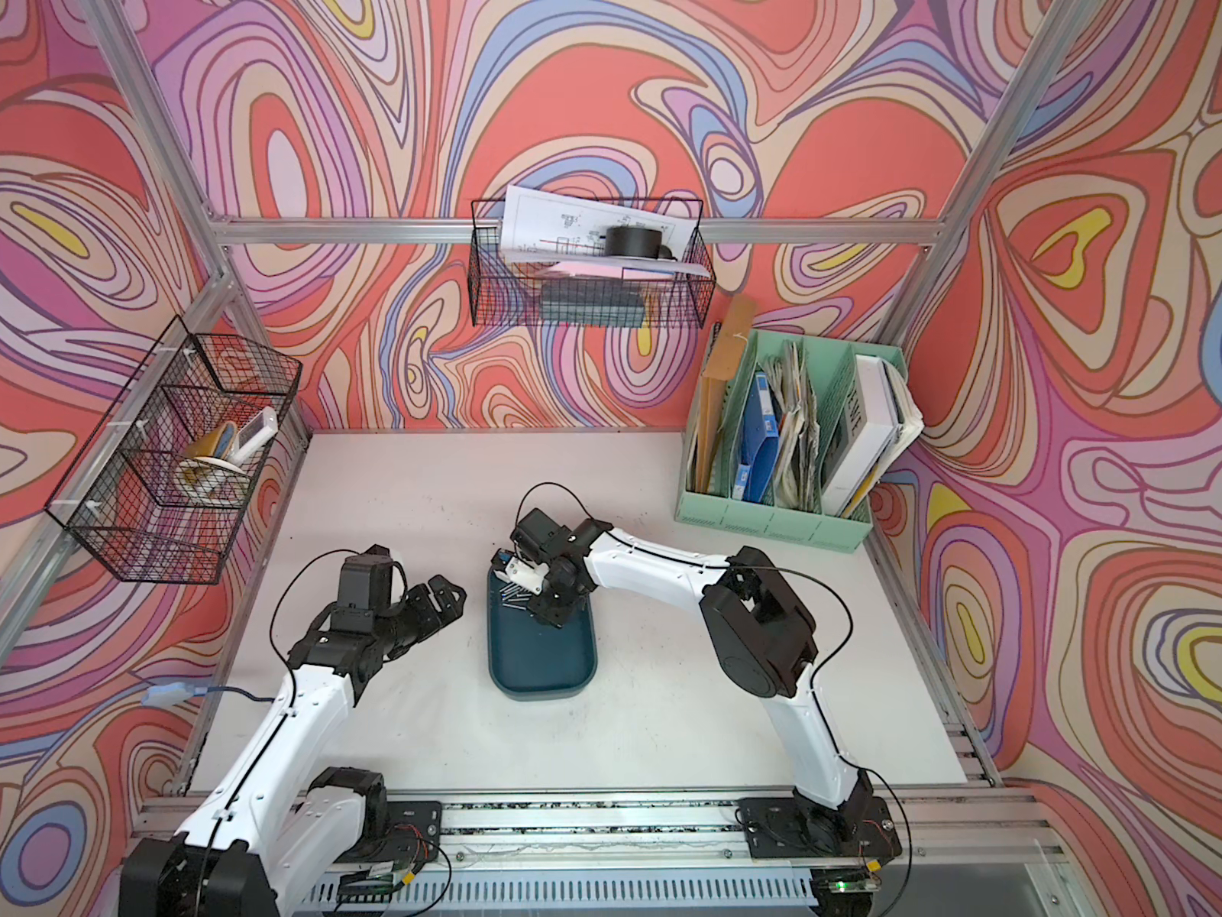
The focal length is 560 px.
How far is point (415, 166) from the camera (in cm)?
86.1
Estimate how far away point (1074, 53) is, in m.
0.710
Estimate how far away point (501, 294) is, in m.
1.027
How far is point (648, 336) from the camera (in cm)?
110.0
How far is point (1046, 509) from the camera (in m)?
0.747
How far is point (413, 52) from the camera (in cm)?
75.6
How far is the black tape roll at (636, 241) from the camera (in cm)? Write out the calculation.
Actual size ≈ 9.6 cm
Opposite edges: (603, 238), (668, 244)
Size in the image = √((668 - 603)² + (244 - 238)²) = 65 px
Depth = focal length × actual size / size in the image = 560 × 9.6 / 65 = 82.7 cm
